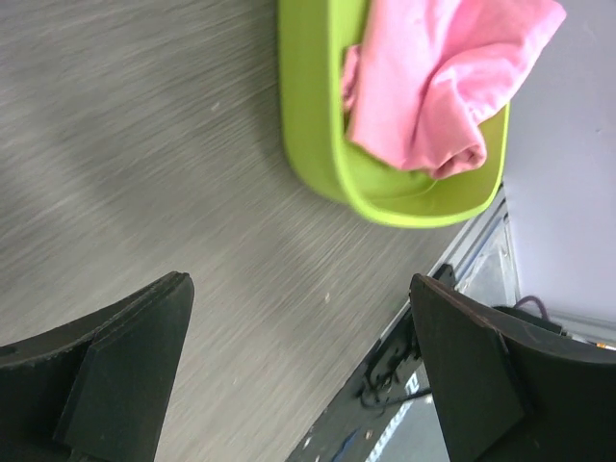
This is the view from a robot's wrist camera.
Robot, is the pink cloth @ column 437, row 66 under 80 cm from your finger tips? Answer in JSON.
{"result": true}
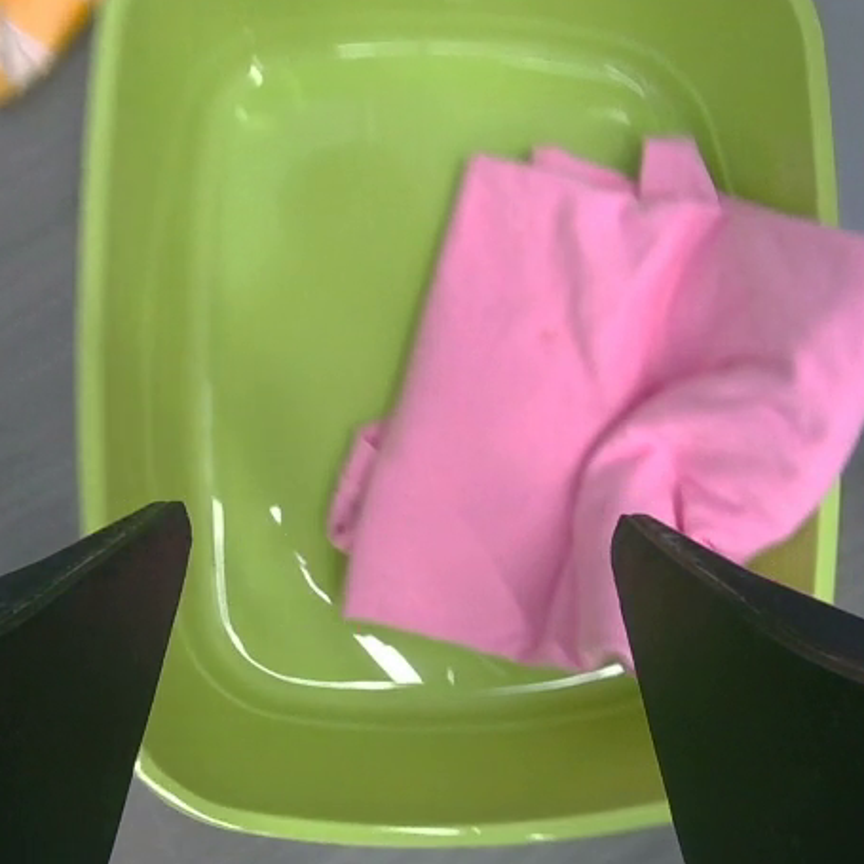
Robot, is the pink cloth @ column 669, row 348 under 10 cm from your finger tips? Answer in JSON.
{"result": false}
